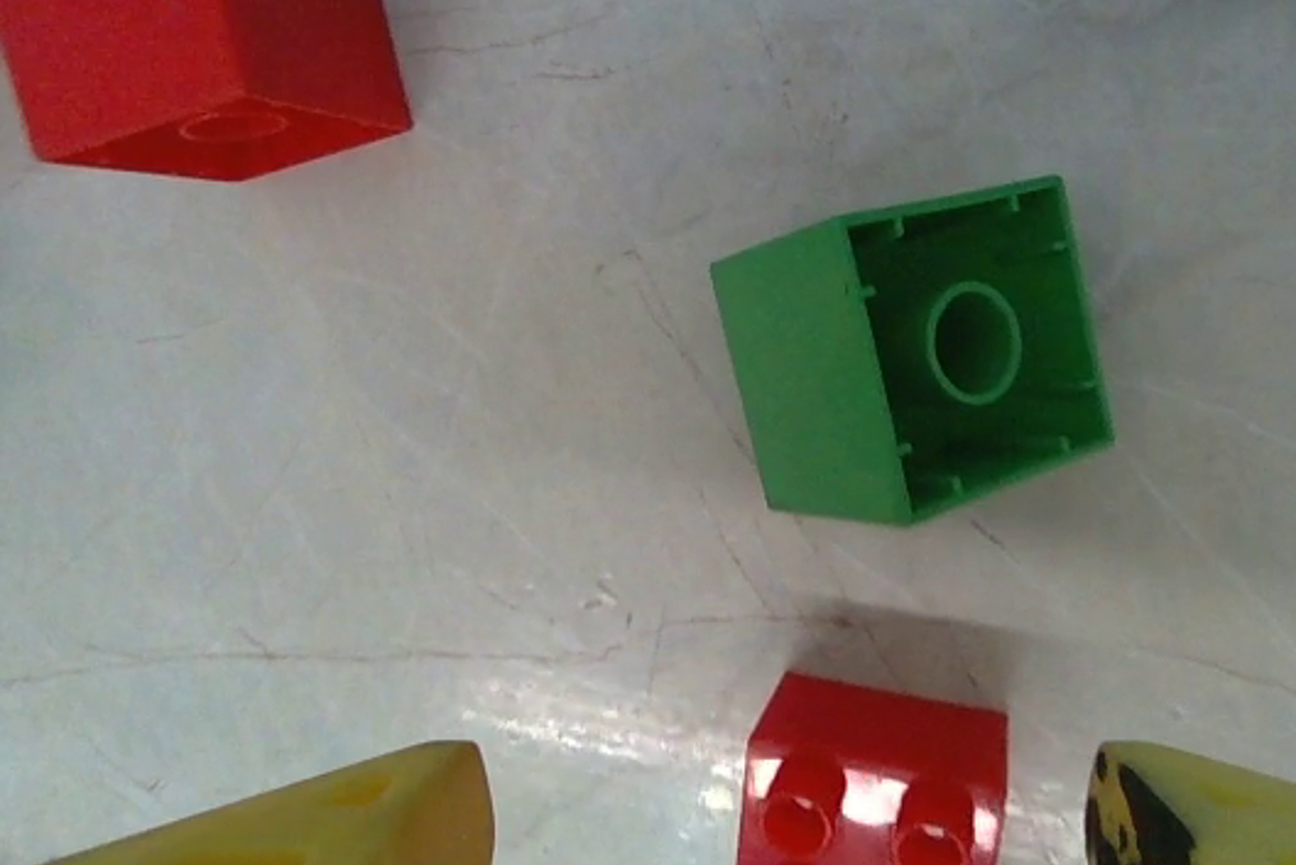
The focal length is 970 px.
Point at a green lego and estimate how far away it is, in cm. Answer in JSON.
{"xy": [912, 341], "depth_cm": 10.0}
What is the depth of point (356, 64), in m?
0.125
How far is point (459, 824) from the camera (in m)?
0.086
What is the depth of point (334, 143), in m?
0.134
